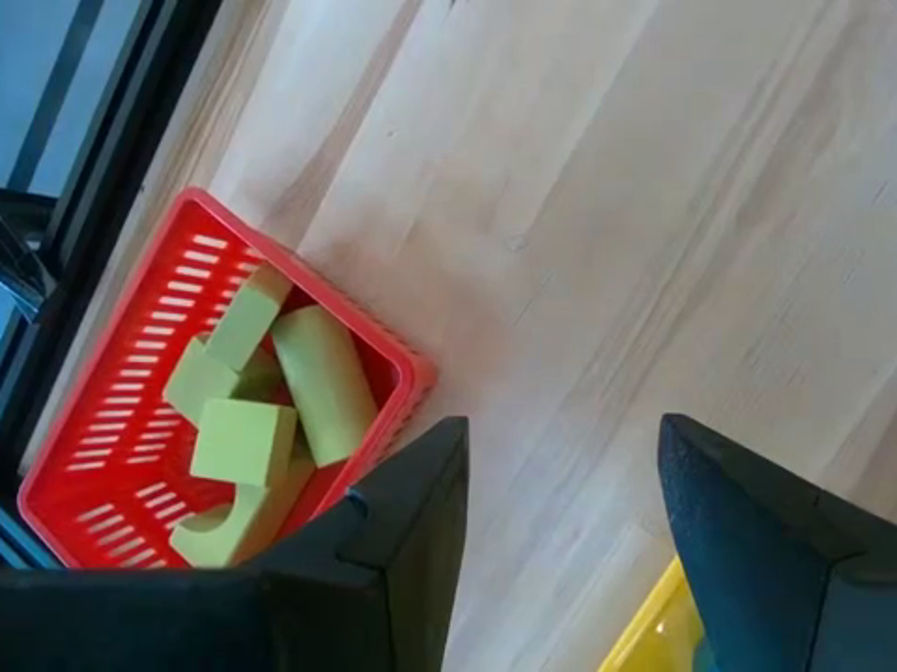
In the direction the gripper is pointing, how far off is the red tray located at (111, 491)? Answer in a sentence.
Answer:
Depth-wise, along the approach, the red tray lies in front of the fingers by 0.128 meters.
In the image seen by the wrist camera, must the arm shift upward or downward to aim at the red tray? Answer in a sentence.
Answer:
Going by the hand-eye camera, the hand must shift toward the red tray down.
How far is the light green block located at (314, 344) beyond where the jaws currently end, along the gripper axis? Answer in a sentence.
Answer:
Projected onto the approach axis, the distance from the fingertips to the light green block located at (314, 344) comes to 0.126 meters.
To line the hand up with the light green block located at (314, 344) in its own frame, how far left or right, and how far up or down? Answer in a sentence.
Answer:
The alignment correction needed for the light green block located at (314, 344) in the gripper's own frame is 0.090 meters left and 0.027 meters down.
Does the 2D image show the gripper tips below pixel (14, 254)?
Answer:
Yes.
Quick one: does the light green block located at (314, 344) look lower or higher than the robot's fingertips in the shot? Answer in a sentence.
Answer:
The light green block located at (314, 344) is higher in the shot.
